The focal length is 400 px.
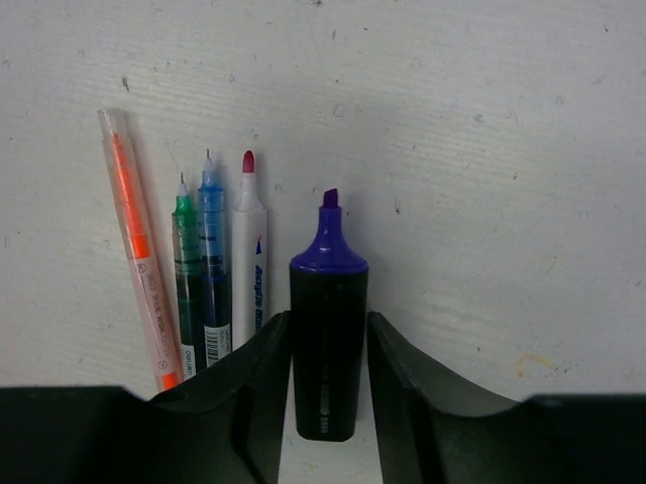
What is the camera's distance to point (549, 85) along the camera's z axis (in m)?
0.13

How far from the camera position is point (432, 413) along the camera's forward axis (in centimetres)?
6.1

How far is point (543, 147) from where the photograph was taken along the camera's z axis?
0.14 metres

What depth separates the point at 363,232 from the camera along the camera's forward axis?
0.477ft

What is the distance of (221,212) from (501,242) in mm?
101

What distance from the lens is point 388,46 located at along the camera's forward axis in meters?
0.13

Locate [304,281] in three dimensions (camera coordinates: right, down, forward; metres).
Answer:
(-0.009, 0.011, 0.130)

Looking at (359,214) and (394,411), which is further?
(359,214)

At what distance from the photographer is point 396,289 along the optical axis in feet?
0.49

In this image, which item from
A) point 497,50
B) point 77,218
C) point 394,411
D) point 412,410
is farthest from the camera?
point 77,218

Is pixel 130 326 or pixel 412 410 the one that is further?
pixel 130 326

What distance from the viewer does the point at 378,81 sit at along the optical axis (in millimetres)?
133

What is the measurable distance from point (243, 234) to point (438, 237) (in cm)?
7.0

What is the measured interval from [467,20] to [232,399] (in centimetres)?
13.1

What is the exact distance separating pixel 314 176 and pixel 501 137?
0.215 ft

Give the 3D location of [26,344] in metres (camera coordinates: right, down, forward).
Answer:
(-0.129, 0.041, 0.166)

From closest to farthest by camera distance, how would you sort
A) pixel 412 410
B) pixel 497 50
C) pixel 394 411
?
pixel 412 410 → pixel 394 411 → pixel 497 50

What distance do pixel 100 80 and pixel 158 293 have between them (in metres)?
0.08

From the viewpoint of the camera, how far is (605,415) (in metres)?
0.03

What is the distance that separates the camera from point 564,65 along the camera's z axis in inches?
5.06

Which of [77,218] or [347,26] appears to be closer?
[347,26]

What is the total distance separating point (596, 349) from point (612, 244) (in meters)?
0.04

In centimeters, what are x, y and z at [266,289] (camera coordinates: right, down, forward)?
(-2.5, 1.6, 15.2)
